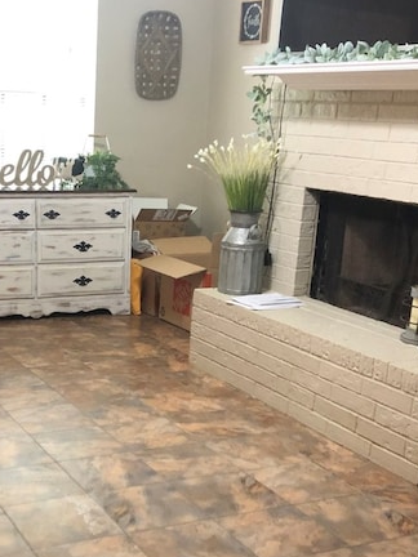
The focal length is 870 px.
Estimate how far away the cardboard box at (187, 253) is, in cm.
559.0
